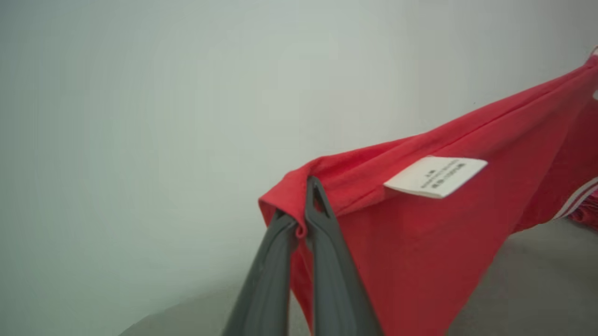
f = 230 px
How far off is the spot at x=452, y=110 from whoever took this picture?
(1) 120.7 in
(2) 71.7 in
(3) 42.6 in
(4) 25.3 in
4
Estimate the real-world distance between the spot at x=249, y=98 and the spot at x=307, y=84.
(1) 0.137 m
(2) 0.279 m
1
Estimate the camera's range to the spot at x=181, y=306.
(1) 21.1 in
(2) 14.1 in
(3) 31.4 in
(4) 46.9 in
2
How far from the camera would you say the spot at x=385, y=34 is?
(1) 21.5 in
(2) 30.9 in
1
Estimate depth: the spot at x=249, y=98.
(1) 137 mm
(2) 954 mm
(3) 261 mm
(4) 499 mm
4
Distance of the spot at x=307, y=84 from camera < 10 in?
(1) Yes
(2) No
2
